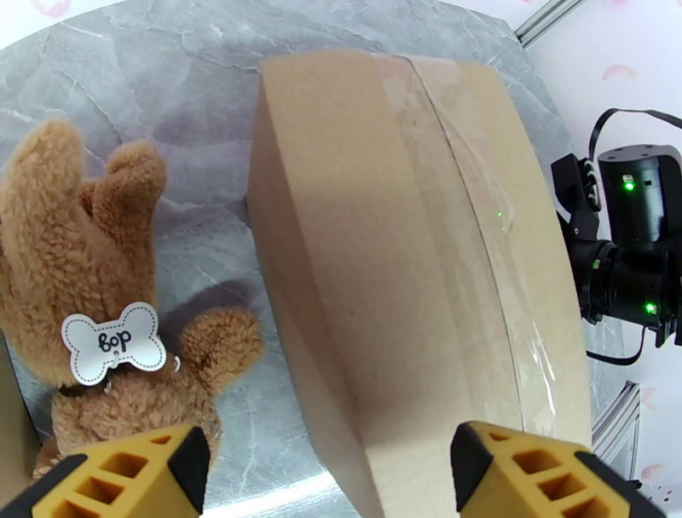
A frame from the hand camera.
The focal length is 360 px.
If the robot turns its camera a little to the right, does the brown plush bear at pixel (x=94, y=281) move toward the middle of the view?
no
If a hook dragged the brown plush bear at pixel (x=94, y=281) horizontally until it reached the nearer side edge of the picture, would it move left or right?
left
